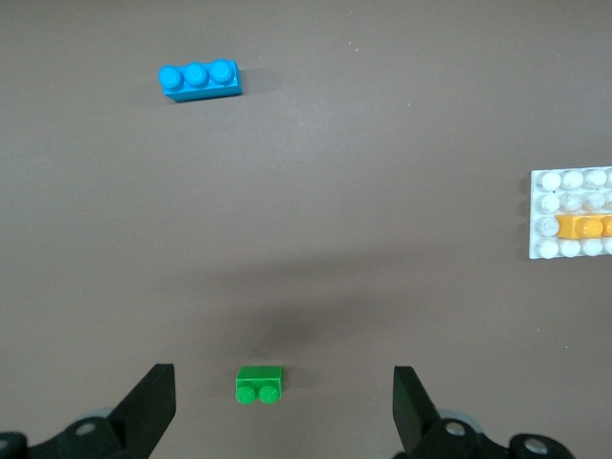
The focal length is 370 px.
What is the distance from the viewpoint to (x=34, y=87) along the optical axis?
49.4 centimetres

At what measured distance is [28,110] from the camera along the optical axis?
498 millimetres

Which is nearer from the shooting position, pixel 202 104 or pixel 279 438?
pixel 202 104

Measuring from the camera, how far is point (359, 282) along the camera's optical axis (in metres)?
0.540

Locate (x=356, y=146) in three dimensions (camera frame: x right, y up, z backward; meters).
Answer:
(0.065, 0.120, -0.513)

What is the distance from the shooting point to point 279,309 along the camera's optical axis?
1.781 ft

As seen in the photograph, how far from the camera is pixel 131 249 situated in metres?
0.527

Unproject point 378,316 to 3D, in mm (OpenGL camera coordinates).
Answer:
(102, -122, -547)

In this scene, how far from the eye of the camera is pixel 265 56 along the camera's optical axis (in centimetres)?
49.5

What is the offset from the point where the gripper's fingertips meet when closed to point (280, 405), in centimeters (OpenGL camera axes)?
(-3.3, -20.1, -40.0)

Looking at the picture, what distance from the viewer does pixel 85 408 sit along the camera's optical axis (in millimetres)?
559

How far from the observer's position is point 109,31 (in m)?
0.486

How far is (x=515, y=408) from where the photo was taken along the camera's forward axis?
1.877ft

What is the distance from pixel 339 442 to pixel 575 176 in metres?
0.519

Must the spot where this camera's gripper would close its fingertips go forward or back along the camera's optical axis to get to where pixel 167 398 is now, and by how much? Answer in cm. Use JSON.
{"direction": "back", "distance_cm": 2.1}

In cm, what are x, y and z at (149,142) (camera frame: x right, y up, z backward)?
(-21.9, 12.5, -50.8)

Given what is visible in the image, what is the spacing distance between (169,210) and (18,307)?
10.50 inches

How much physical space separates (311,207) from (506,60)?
1.094 feet

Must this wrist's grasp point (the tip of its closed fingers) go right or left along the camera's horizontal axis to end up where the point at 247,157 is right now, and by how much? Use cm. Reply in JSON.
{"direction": "left", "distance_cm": 7.5}

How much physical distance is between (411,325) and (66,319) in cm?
50.9

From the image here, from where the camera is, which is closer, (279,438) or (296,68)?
(296,68)

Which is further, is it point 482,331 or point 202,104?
point 482,331

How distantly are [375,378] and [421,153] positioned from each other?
0.339m

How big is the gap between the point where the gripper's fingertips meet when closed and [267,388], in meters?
0.369

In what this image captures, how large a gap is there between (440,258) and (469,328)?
118mm
